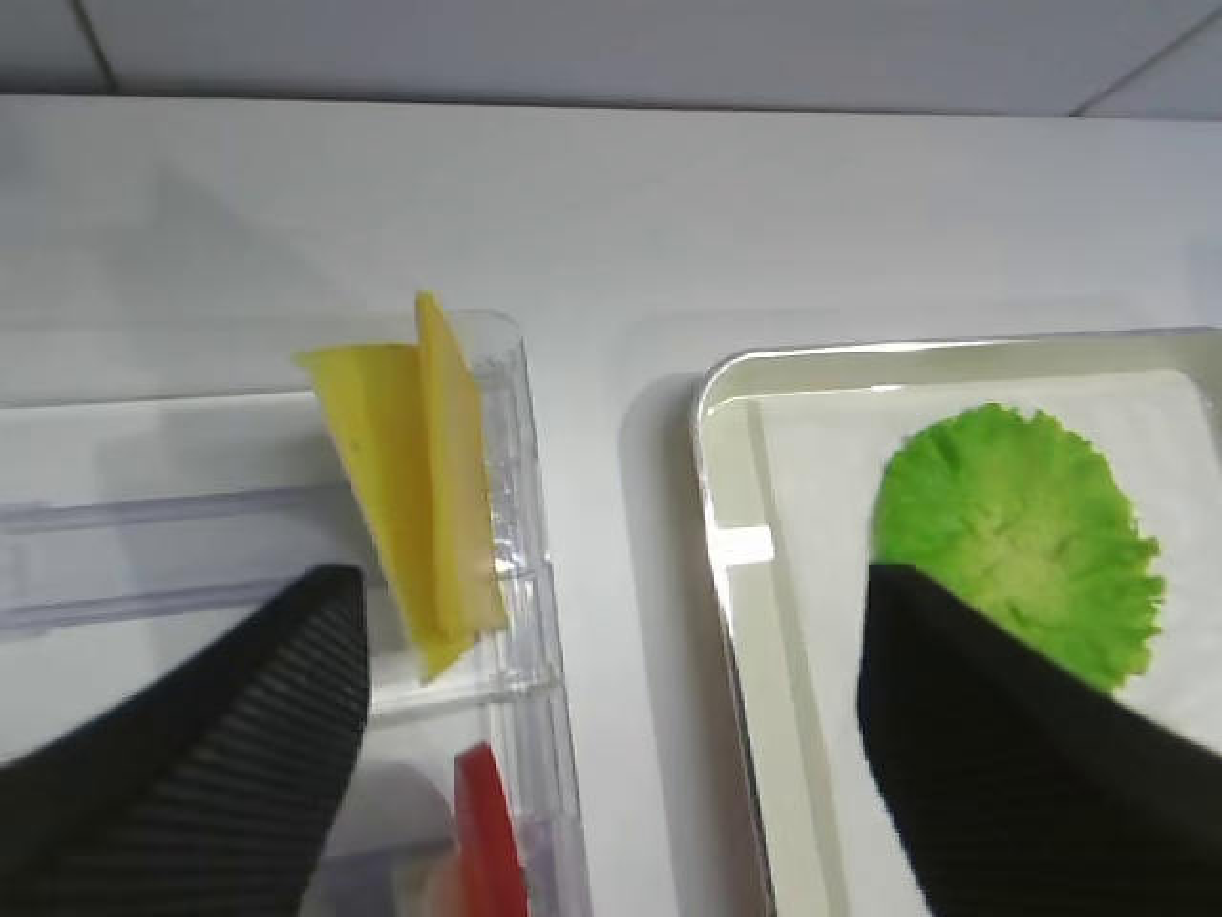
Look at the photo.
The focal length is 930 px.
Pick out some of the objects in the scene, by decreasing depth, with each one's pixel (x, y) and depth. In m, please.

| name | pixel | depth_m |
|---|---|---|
| green leafy lettuce | [1016, 516] | 0.351 |
| white tray | [793, 447] | 0.340 |
| clear plastic container | [159, 484] | 0.289 |
| red object | [491, 872] | 0.216 |

